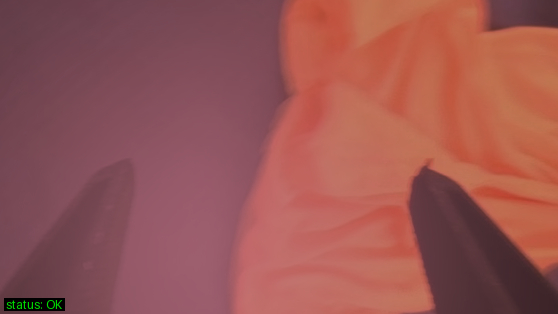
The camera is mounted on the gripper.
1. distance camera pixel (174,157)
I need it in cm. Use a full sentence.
From where the picture was taken, pixel (174,157) is about 26.1 cm away.
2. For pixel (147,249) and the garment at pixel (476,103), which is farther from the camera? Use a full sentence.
Checking pixel (147,249) against the garment at pixel (476,103), the farther from the camera turns out to be the garment at pixel (476,103).
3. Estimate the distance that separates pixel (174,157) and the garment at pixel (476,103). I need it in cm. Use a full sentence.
Measured in 3D, the distance from pixel (174,157) to the garment at pixel (476,103) is 25.1 cm.
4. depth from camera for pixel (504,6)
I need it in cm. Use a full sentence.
Looking through the camera, pixel (504,6) is about 45.0 cm away.
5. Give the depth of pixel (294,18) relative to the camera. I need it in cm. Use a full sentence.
From the lens, pixel (294,18) is about 30.3 cm away.
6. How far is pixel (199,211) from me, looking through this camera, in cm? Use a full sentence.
The z-distance from the camera to pixel (199,211) is 26.9 cm.
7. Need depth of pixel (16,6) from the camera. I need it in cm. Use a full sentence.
The range from the camera to pixel (16,6) is 21.6 cm.
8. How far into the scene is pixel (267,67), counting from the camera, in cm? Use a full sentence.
The camera is separated from pixel (267,67) by 29.8 cm.
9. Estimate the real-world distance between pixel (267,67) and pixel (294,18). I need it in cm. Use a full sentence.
The distance of pixel (267,67) from pixel (294,18) is about 3.3 cm.
